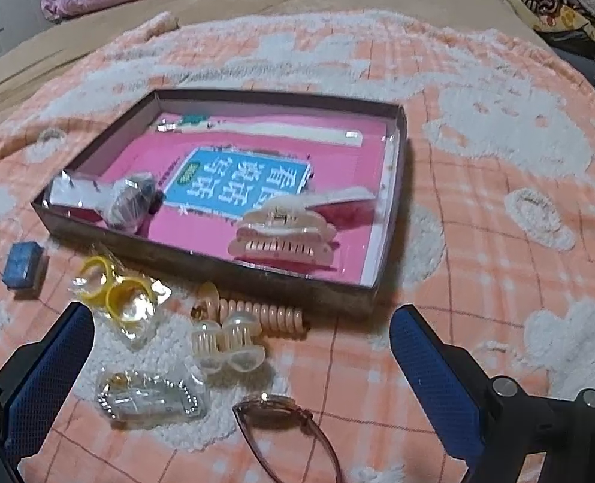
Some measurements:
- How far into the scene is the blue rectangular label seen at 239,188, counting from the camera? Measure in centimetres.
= 32.0
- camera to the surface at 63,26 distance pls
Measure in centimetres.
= 112.3
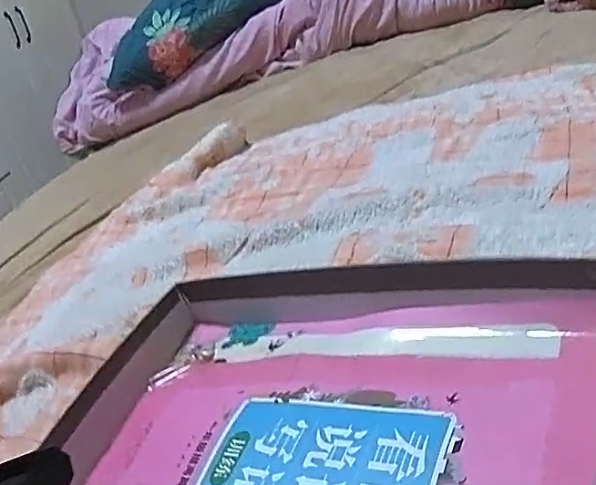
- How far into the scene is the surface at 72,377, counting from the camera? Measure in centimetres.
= 42.1
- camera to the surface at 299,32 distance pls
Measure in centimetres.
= 145.9
